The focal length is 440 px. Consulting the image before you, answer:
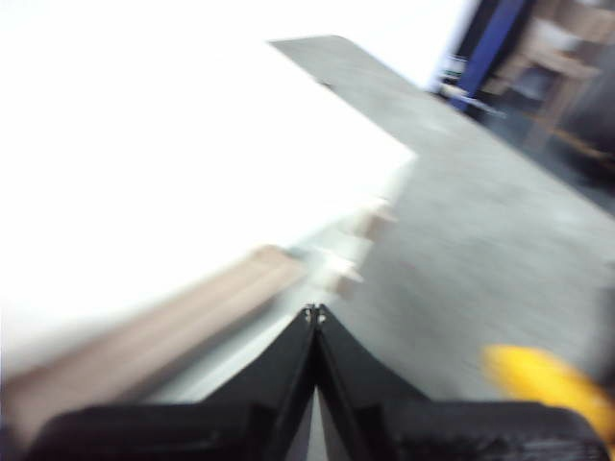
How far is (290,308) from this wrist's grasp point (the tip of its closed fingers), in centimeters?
25.1

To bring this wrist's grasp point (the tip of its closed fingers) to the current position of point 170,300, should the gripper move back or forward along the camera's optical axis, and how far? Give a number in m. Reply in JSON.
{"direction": "forward", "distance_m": 0.074}

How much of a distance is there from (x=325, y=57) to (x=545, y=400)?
0.84 meters

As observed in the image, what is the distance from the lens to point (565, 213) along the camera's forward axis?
2.447 feet

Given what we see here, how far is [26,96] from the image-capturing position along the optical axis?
0.875ft

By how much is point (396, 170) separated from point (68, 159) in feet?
0.69

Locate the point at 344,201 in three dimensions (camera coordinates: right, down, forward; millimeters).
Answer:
(20, -20, 287)

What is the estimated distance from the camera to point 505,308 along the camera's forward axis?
539 mm

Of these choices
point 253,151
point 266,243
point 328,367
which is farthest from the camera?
point 253,151

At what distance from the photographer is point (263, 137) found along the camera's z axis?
29.1 cm

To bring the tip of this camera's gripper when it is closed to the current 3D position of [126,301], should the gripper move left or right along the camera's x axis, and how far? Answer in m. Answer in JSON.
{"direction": "left", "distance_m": 0.079}

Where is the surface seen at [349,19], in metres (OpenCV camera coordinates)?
(0.079, -0.487, 1.008)

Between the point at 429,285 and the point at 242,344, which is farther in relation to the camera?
the point at 429,285

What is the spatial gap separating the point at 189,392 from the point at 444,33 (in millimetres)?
1374

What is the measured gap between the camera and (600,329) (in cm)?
56.1

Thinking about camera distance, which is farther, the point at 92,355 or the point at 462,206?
the point at 462,206

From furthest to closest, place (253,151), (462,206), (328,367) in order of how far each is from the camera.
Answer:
(462,206)
(253,151)
(328,367)

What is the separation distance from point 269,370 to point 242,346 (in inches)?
11.03

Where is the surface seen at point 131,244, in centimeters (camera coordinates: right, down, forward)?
(-8.5, 0.6, 20.3)

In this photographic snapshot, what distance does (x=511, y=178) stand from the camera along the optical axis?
780mm

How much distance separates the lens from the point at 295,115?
0.32 m

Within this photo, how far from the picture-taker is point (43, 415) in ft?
0.49

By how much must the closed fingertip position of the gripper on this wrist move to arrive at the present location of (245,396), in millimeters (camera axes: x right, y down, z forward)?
(-14, 1, -43)

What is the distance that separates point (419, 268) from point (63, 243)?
0.43 metres

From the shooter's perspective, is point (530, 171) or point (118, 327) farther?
point (530, 171)

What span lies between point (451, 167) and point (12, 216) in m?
0.66

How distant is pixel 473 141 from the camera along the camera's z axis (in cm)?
83.4
